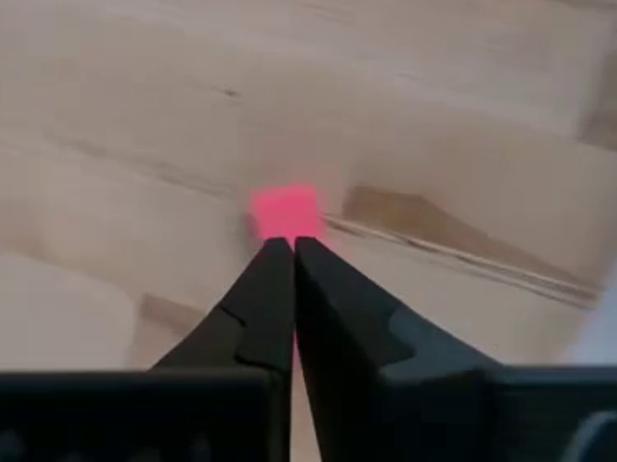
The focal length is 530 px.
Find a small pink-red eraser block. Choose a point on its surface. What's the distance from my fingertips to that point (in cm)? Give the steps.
Where the fingertips would meet: at (298, 261), depth ~ 10.9 cm
Small pink-red eraser block: at (287, 215), depth ~ 17.3 cm
Ahead = object depth - fingertip depth = 17.3 - 10.9 = 6.4 cm
Right of the fingertips ~ 0.2 cm
Down from the fingertips ~ -0.4 cm
Straight-line distance = sqrt(ahead**2 + right**2 + down**2) = sqrt(6.4**2 + 0.2**2 + (-0.4)**2) = 6.4 cm
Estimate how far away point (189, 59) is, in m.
0.171
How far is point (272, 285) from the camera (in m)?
0.082
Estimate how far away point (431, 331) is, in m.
0.067
